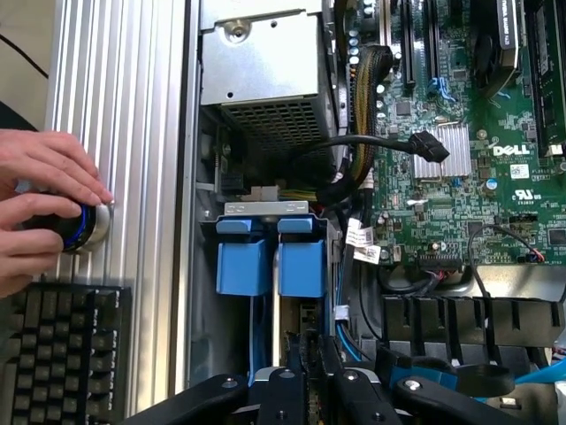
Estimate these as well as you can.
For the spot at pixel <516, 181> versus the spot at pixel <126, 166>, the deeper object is the spot at pixel <126, 166>.
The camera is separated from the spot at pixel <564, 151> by 259 millimetres.
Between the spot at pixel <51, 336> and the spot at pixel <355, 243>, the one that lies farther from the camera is the spot at pixel <51, 336>.
